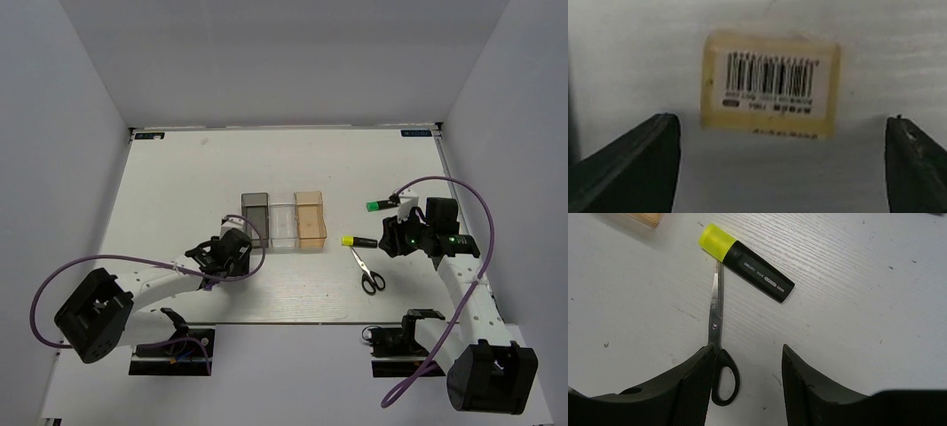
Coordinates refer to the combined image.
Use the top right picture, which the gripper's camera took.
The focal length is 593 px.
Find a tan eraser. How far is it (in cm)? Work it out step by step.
Location: (770, 86)
Opposite edges: (703, 78), (837, 91)
Apparent span = √((837 - 703)² + (91 - 78)²) = 135 px
Real span ≈ 3.2 cm
Distance from the camera = focal length · real span / apparent span = 593 · 3.2 / 135 = 14.1 cm
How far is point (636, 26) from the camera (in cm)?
14.8
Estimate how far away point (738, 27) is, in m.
0.148
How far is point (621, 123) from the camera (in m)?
0.154
